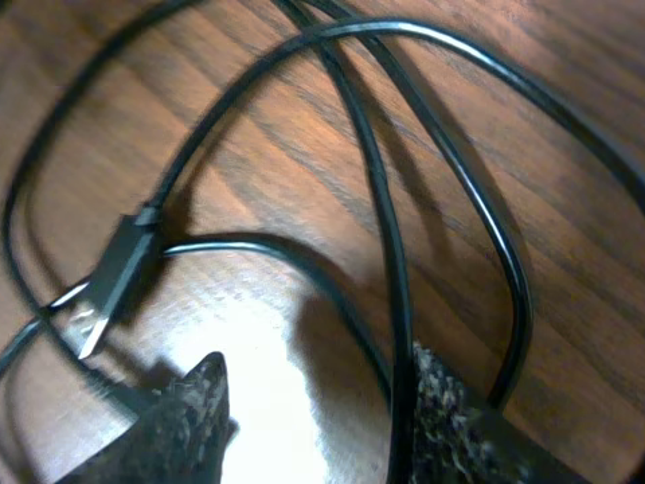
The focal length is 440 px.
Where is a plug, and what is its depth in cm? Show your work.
Pixel: (112, 296)
Edges: (78, 357), (158, 209)
Size in pixels = sqrt((158 - 78)**2 + (357 - 209)**2) = 168 px
Real size ~ 5.1 cm
Depth = focal length * real size / size in pixels = 440 * 5.1 / 168 = 13.4 cm
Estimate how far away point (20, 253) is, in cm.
14.0
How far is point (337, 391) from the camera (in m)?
0.119
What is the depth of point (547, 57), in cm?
11.5
